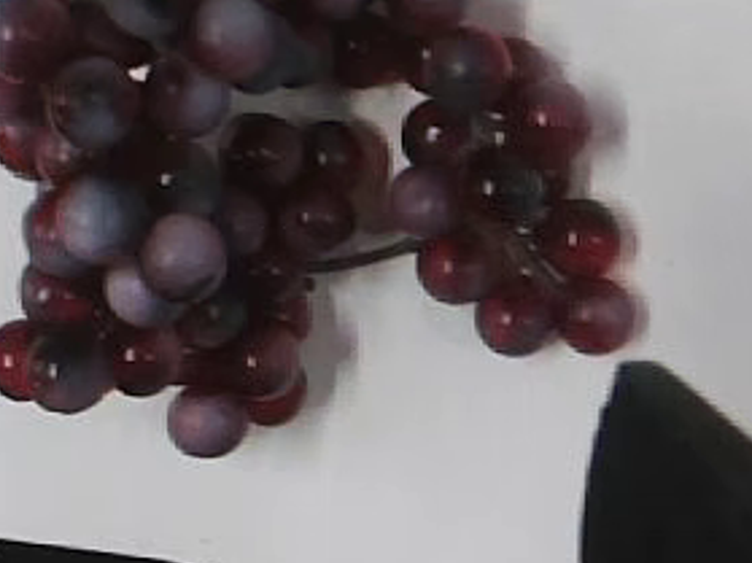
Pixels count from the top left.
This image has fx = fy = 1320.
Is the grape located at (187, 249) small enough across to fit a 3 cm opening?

yes

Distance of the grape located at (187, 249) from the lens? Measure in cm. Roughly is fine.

26

